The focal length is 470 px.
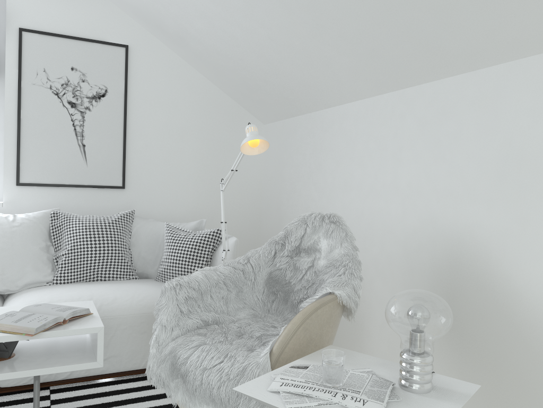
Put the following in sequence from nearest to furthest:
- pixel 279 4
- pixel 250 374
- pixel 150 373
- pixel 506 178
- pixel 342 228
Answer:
1. pixel 250 374
2. pixel 150 373
3. pixel 506 178
4. pixel 342 228
5. pixel 279 4

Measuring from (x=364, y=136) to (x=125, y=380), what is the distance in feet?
6.32

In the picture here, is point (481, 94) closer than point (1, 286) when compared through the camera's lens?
Yes

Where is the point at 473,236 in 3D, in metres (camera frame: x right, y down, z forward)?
(0.89, 0.14, 2.07)

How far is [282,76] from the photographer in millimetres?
3079

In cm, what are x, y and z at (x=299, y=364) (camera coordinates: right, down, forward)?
(9, 51, 149)

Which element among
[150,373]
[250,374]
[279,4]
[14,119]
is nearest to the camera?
[250,374]

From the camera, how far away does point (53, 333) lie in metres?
1.75

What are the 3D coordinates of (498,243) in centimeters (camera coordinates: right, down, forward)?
(95, 16, 196)

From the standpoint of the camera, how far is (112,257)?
295 cm

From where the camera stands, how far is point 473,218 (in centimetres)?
208

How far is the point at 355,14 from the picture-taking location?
2172 millimetres

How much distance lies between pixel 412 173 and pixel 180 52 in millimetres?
2115

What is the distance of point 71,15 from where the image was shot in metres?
3.35

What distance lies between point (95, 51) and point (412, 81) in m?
2.30

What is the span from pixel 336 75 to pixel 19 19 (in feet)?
7.25

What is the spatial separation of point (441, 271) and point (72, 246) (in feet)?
6.99

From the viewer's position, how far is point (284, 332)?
1590 mm

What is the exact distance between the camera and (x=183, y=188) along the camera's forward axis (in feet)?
12.3

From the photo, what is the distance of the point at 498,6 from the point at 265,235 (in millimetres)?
2617

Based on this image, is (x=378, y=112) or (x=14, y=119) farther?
(x=14, y=119)

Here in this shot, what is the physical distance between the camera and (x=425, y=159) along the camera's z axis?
2.34 metres

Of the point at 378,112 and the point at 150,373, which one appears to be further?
the point at 378,112
